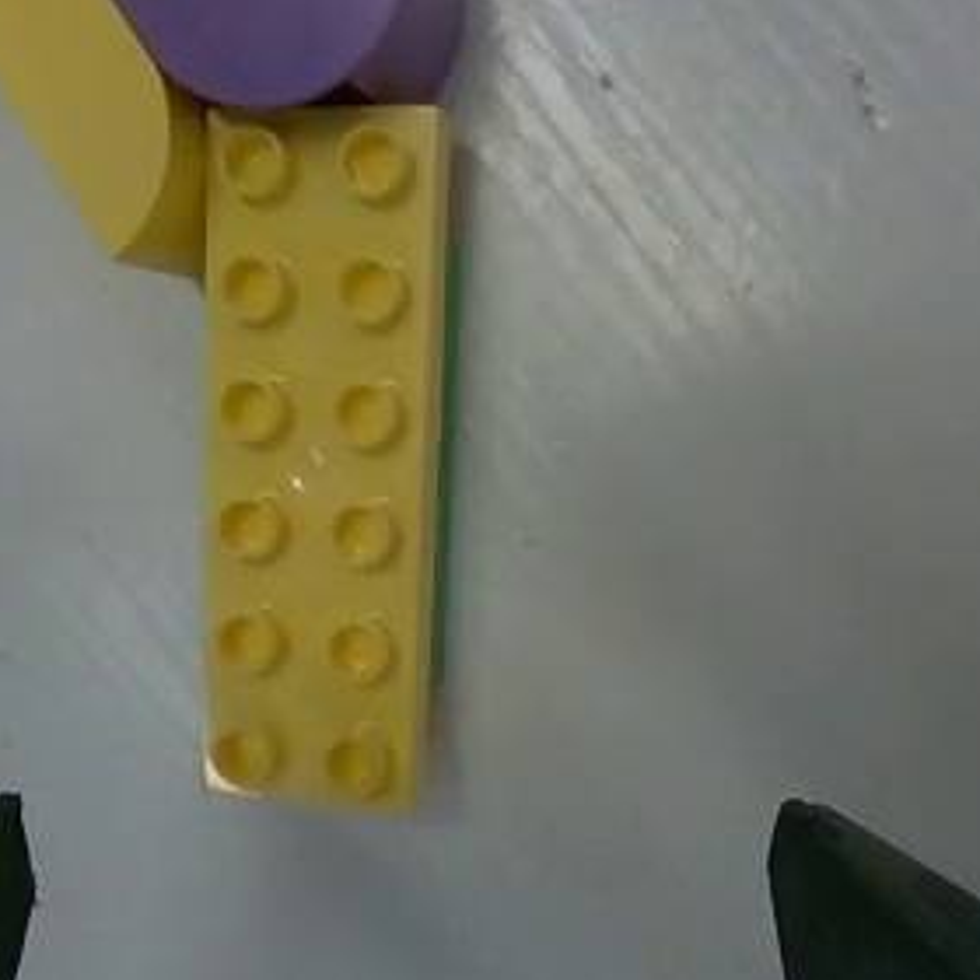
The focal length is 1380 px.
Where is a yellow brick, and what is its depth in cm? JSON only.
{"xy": [327, 201], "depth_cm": 17.8}
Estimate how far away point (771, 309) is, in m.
0.189
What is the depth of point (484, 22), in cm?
18.9
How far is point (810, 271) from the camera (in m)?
0.187
